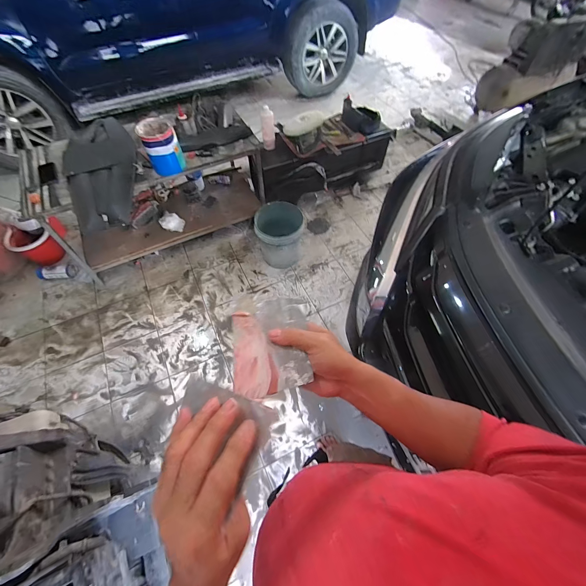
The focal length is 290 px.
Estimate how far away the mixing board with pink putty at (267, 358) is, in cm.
37.1
